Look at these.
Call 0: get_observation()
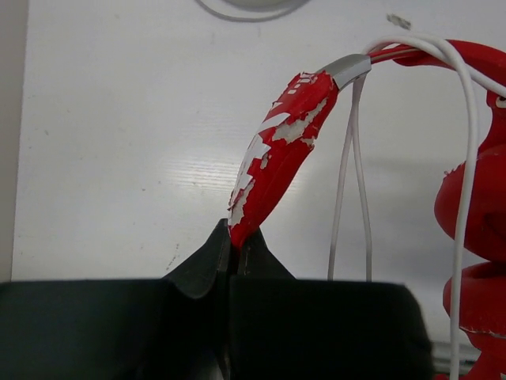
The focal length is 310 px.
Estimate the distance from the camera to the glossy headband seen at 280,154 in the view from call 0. 10.3 centimetres.
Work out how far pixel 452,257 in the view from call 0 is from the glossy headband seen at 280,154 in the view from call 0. 35.5 centimetres.
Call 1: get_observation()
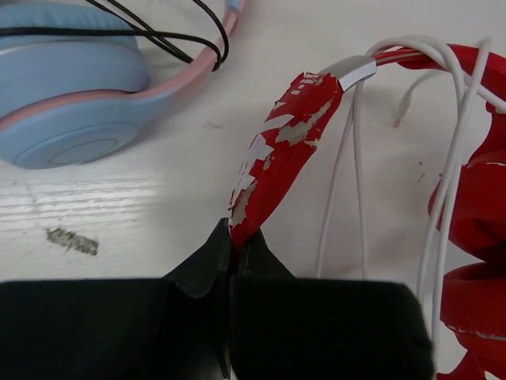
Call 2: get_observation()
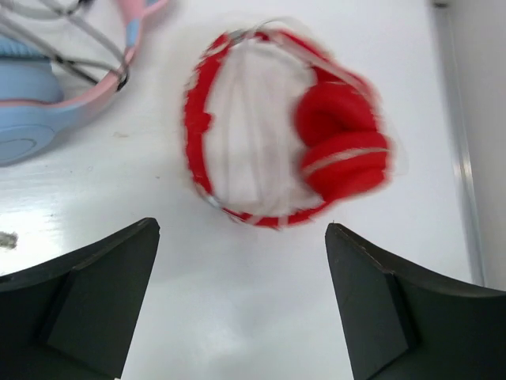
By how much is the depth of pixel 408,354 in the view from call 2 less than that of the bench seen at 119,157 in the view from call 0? 37.0 centimetres.
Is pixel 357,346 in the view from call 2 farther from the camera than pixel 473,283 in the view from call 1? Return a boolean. False
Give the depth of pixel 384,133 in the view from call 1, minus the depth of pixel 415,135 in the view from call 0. -13.3 centimetres.
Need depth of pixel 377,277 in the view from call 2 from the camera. 8.7 centimetres.
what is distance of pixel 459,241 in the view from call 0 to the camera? 15.4 centimetres.
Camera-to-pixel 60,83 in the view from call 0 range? 46.1 centimetres.
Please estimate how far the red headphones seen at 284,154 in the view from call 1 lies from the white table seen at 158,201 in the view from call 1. 12.4 centimetres.
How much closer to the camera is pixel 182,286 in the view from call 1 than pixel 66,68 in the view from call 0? 38.6 centimetres.
